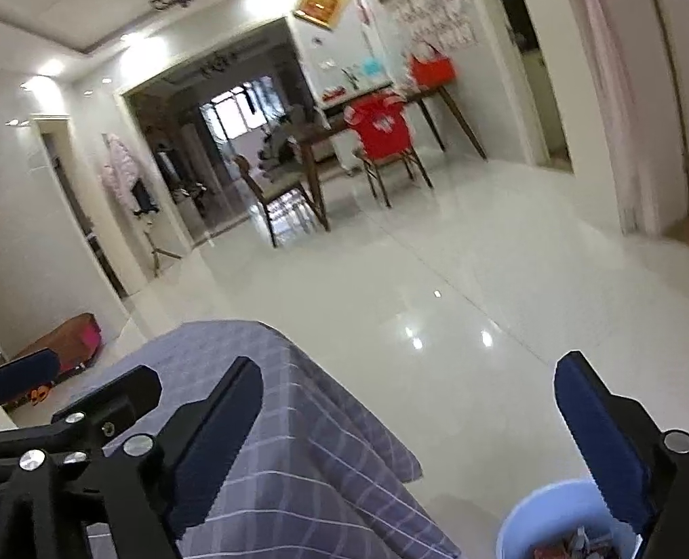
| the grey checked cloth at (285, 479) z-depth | 328 millimeters. |
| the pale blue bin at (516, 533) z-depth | 588 millimeters. |
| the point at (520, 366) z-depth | 1210 millimeters. |
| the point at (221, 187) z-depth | 5076 millimeters. |
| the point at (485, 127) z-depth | 2904 millimeters. |
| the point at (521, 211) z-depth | 2102 millimeters. |
